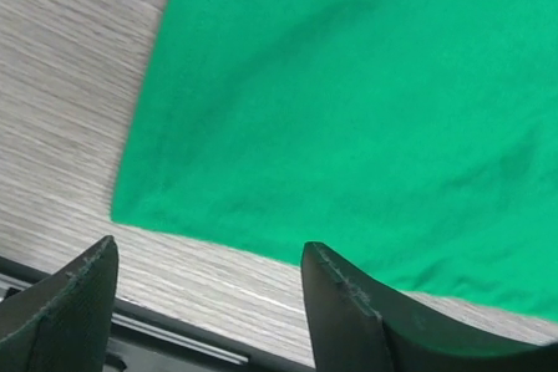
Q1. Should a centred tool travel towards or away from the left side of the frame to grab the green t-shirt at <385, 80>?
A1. away from

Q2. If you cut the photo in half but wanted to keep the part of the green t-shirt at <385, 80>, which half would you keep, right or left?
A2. right

